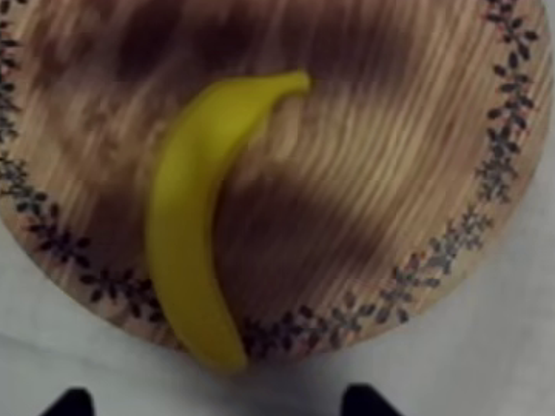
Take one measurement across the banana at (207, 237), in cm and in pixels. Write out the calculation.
Actual size ≈ 12.7 cm
Endpoints: (183, 345), (244, 79)
Apparent size = √((244 − 183)² + (345 − 79)²) = 273 px
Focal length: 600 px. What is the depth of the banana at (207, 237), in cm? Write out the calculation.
Depth = focal length × actual size / apparent size = 600 × 12.7 / 273 = 27.9 cm
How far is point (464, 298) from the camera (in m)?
0.298
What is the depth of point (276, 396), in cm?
31.8
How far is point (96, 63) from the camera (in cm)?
28.9
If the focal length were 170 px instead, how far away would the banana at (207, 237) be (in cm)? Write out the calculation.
Depth = focal length × actual size / apparent size = 170 × 12.7 / 273 = 7.9 cm
